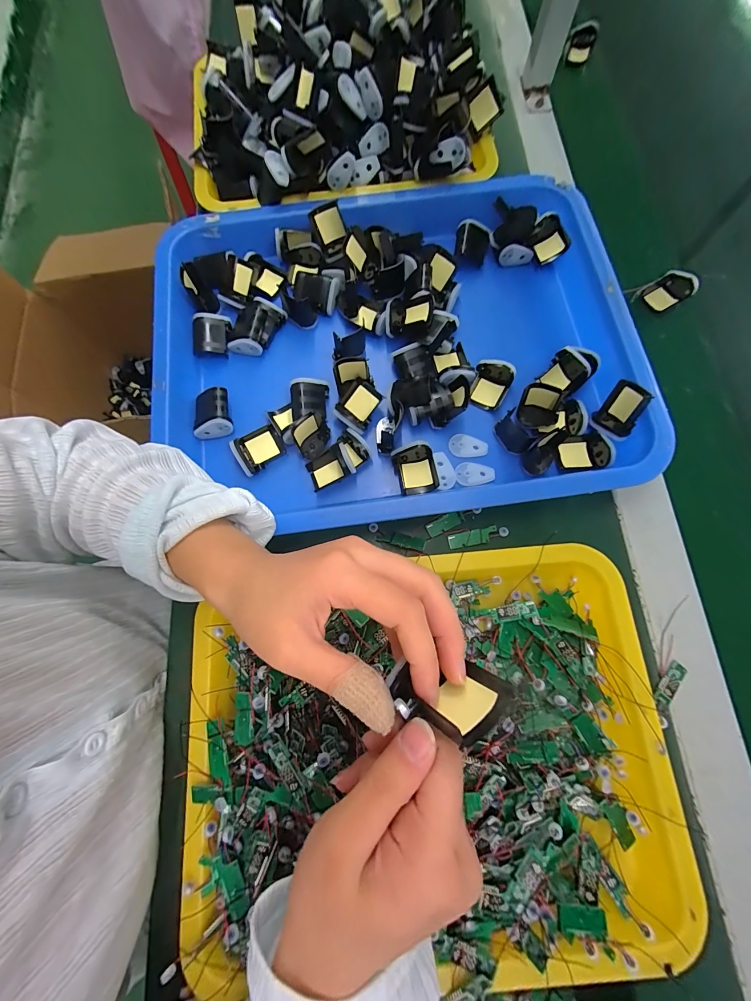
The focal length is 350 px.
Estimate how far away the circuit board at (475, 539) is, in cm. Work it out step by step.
Edge pixels: (447, 542), (498, 533)
Actual size: about 4.5 cm
Apparent size = sqrt((498 - 447)^2 + (542 - 533)^2) = 52 px
Depth = focal length * actual size / apparent size = 350 * 4.5 / 52 = 30.3 cm
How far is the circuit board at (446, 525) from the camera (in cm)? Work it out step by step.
Edge pixels: (426, 531), (462, 516)
Actual size: about 3.5 cm
Apparent size = sqrt((462 - 426)^2 + (531 - 516)^2) = 39 px
Depth = focal length * actual size / apparent size = 350 * 3.5 / 39 = 31.4 cm
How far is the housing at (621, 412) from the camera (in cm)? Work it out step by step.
Edge pixels: (638, 385), (606, 433)
Actual size: about 5.1 cm
Apparent size = sqrt((638 - 606)^2 + (433 - 385)^2) = 58 px
Depth = focal length * actual size / apparent size = 350 * 5.1 / 58 = 30.8 cm
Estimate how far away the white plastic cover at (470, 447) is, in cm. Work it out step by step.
Edge pixels: (448, 444), (488, 449)
Actual size: about 3.7 cm
Apparent size = sqrt((488 - 448)^2 + (449 - 444)^2) = 40 px
Depth = focal length * actual size / apparent size = 350 * 3.7 / 40 = 32.4 cm
